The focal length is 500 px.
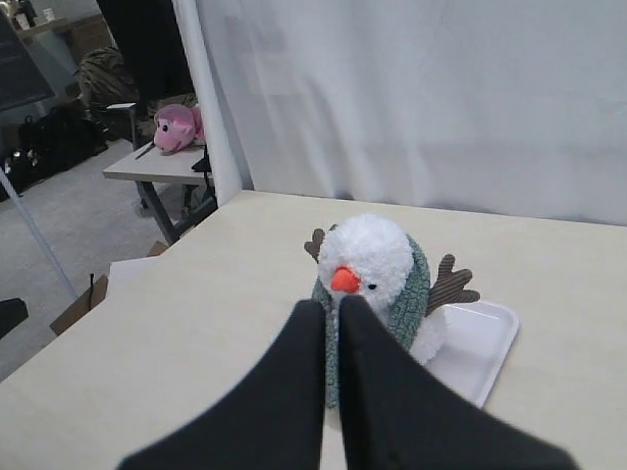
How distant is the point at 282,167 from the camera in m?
1.030

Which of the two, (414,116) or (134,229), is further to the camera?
(134,229)

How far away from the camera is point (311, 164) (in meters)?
0.979

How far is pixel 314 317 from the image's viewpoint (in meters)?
0.104

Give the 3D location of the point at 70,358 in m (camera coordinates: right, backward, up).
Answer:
(-0.364, -0.765, -0.185)

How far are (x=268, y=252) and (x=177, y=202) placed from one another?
1289mm

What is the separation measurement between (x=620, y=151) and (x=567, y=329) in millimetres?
257

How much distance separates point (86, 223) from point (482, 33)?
3264 millimetres

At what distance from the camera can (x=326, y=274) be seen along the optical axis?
1.767ft

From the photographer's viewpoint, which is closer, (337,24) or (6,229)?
(337,24)

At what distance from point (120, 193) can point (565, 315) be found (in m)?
3.606

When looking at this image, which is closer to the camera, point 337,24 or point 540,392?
point 540,392

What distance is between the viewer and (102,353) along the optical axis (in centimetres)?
75.7

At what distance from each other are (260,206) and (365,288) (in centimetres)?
56.6

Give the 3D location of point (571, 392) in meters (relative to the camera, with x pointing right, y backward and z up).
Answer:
(0.263, -0.525, -0.160)

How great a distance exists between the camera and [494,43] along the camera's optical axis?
672 millimetres

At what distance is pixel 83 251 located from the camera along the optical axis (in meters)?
3.082

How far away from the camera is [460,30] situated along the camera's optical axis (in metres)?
0.686

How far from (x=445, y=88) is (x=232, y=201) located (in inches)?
21.06

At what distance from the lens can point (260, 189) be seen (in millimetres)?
1104

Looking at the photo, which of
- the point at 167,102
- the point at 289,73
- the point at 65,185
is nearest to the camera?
the point at 289,73

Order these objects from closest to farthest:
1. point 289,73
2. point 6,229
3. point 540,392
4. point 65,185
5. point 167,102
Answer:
1. point 540,392
2. point 289,73
3. point 167,102
4. point 6,229
5. point 65,185

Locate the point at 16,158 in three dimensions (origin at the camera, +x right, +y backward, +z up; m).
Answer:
(-2.551, -4.332, 0.659)
